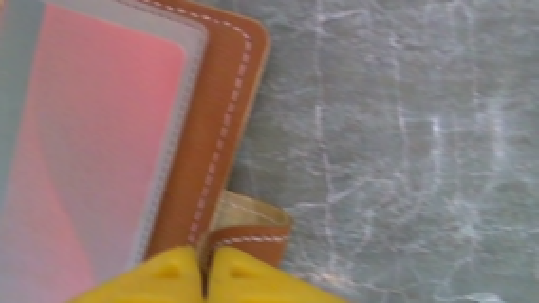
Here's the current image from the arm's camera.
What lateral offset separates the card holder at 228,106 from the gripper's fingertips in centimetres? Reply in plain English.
0.4 cm to the right, more or less.
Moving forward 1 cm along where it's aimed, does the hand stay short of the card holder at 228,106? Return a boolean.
True
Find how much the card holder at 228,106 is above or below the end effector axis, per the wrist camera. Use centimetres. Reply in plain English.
Offset is 2.7 cm up.
